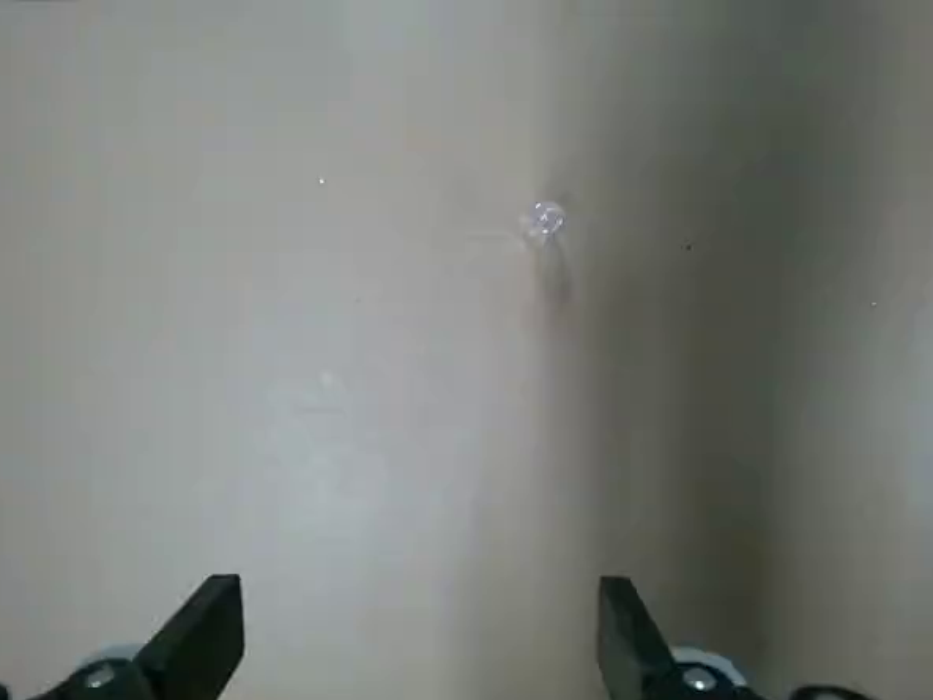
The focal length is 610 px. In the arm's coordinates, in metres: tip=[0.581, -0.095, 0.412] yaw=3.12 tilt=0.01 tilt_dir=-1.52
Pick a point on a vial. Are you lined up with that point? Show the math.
Vial: at (544, 219)
Where the gripper would land: (455, 387)
Offset right in the picture: about 0.080 m
Offset up in the picture: about 0.151 m
Picture right, in the arm's axes = (cos(yaw), sin(yaw)) = (cos(3.12), sin(3.12)) = (-1.000, 0.022)
Picture up, in the arm's axes = (-sin(yaw), cos(yaw)) = (-0.022, -1.000)
Move = offset right * picture right + offset up * picture up = 0.080 * (-1.000, 0.022) + 0.151 * (-0.022, -1.000) = (-0.083, -0.149) m
Goal = tip + move = (0.581, -0.095) + (-0.083, -0.149) = (0.498, -0.244) m
Distance to move = sqrt((-0.083)^2 + (-0.149)^2) = 0.171 m
Lined up (within 0.02 m)? 0.171 >= 0.02, so no
